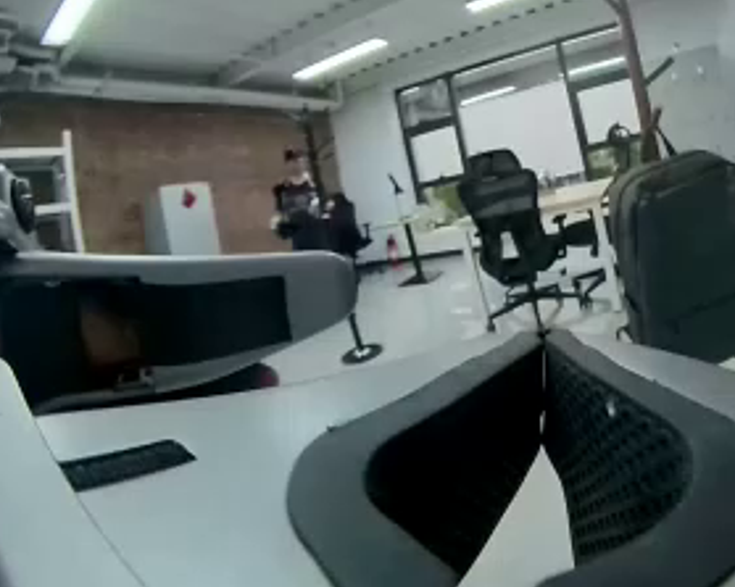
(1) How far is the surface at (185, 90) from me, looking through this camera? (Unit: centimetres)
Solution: 411.2 cm
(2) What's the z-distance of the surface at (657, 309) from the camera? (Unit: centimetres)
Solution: 59.6 cm
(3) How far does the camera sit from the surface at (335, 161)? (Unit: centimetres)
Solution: 526.0 cm
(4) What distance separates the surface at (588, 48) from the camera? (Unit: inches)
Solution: 125.4 in
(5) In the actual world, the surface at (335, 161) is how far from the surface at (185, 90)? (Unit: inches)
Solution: 78.8 in
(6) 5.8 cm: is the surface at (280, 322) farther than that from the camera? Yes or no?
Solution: yes
